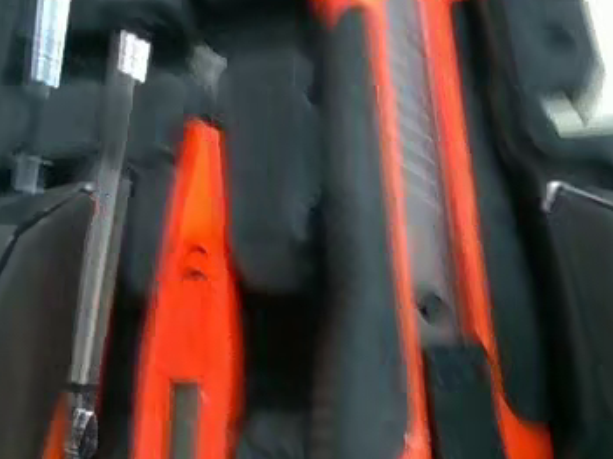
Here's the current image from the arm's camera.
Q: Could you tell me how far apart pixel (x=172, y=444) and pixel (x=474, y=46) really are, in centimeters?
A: 9.1
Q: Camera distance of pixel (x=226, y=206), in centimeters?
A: 13.1
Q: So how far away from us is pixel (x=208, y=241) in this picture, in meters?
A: 0.130
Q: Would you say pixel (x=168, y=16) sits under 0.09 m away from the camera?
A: nope
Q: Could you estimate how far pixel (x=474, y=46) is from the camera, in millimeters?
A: 131
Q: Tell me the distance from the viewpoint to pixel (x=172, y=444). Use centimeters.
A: 11.8
